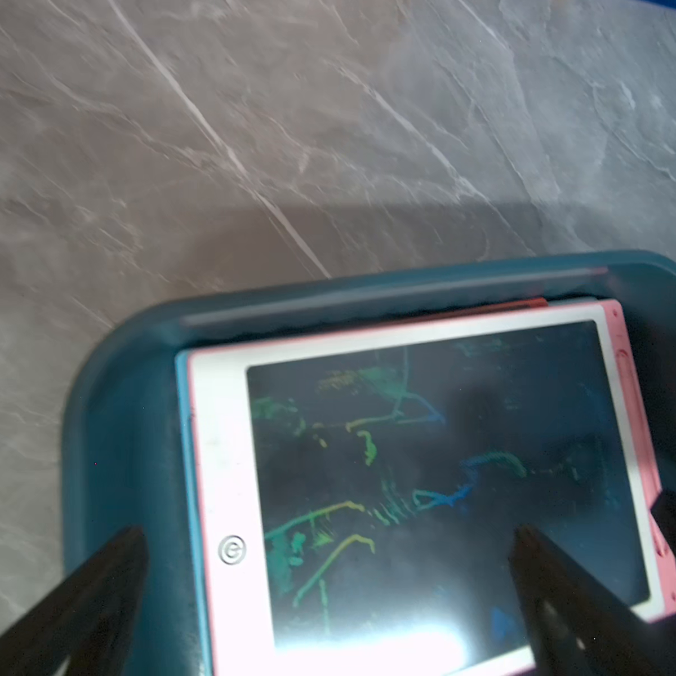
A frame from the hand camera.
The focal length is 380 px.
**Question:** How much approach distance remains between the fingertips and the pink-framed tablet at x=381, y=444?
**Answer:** 10.4 centimeters in the pointing direction.

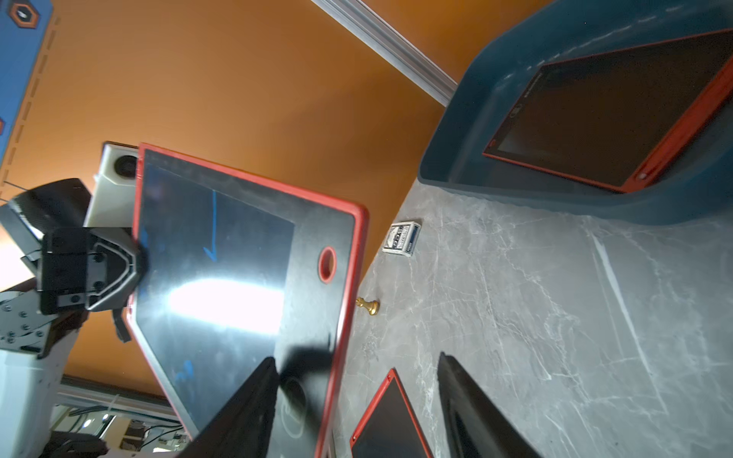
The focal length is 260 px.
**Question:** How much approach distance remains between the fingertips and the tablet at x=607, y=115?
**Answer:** 23.2 centimeters in the pointing direction.

